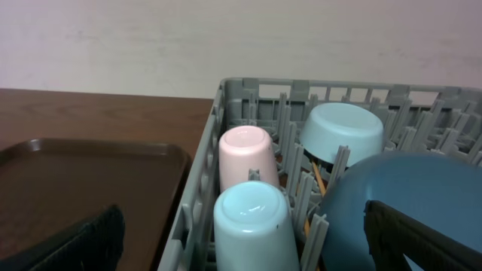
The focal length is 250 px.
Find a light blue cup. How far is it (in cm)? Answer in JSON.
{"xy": [253, 229], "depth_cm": 16.6}
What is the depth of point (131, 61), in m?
0.593
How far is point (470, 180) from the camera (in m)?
0.188
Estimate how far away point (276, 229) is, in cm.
16.9
